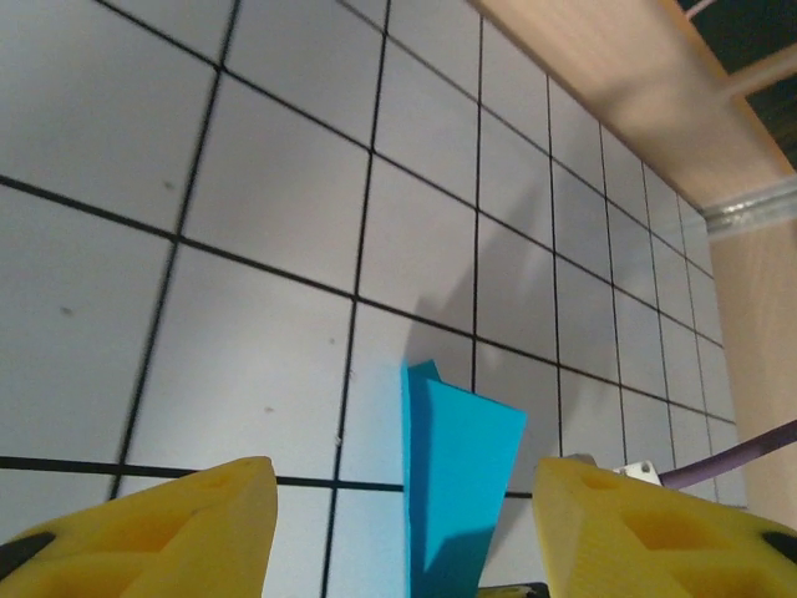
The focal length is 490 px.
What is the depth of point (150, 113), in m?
0.23
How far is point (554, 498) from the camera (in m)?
0.08
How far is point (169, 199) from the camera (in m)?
0.23
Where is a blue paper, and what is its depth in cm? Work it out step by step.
Pixel: (463, 435)
Edge pixels: (404, 479), (508, 479)
Apparent size = 508 - 404 = 104 px
Real size ≈ 5.3 cm
Depth = focal length × real size / apparent size = 490 × 5.3 / 104 = 25.0 cm
